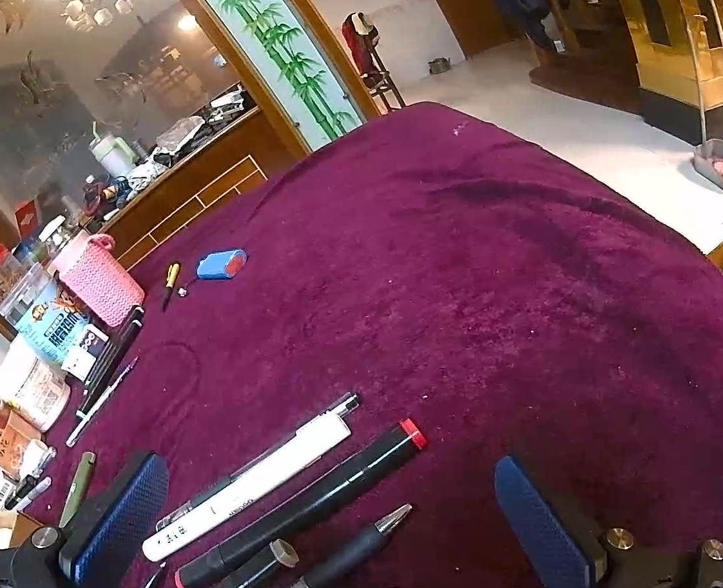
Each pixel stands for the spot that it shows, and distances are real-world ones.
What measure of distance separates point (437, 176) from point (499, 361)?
22.0 centimetres

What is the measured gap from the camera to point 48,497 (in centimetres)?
27.7

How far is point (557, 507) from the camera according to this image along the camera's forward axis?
0.233 feet

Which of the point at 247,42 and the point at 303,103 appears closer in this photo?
the point at 247,42

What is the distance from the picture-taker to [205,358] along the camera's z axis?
315mm

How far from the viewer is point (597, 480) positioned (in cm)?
11.6

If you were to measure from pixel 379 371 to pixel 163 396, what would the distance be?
207mm

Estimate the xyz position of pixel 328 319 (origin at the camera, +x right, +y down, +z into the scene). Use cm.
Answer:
(-2.3, 1.7, 27.2)

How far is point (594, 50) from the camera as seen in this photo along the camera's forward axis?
2.053 m

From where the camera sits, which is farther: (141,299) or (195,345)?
(141,299)

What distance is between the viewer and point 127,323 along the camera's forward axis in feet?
1.488

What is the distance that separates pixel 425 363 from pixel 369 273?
0.104m

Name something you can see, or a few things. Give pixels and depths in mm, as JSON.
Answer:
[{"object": "counter", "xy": [531, 293], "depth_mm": 201}, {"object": "pink woven basket", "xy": [100, 280], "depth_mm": 462}]

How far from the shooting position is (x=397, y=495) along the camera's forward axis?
0.153 m

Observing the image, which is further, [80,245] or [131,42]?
[131,42]

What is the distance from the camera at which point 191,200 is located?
3.651 feet

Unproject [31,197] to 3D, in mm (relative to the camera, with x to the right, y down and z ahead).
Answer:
(-1271, -427, 1124)

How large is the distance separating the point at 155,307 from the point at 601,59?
2940 mm
